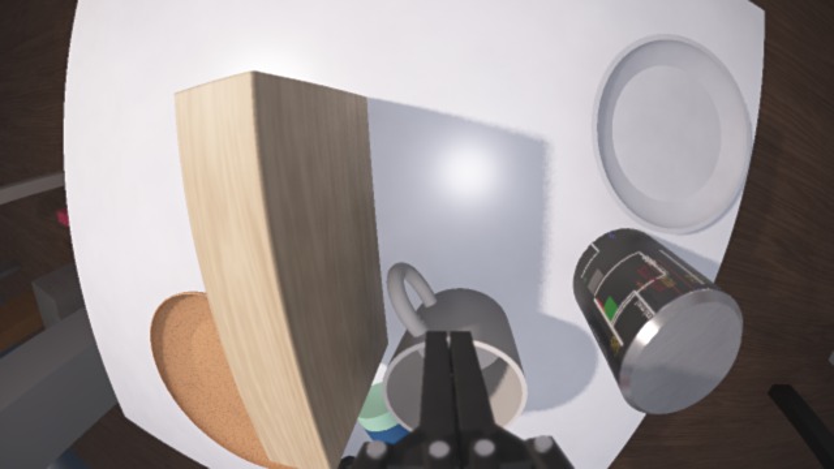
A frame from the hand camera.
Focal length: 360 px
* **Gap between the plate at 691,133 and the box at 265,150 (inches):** 5.6
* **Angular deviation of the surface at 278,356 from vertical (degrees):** 90
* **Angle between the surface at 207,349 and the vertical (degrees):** 90
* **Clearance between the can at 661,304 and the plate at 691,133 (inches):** 0.2
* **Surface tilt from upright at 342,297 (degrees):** 0
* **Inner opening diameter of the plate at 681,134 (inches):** 5.0
